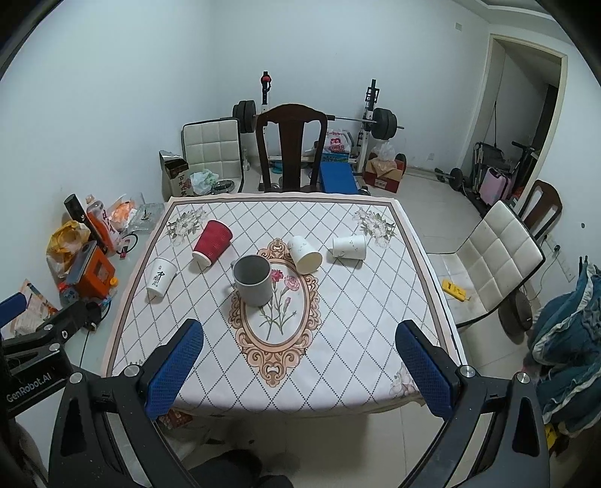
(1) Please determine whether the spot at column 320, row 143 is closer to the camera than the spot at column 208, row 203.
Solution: no
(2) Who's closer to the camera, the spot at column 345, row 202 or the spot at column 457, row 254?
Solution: Looks like the spot at column 345, row 202.
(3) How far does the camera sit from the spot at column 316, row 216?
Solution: Its depth is about 783mm.
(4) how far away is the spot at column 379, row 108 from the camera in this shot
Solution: The depth is 1821mm.
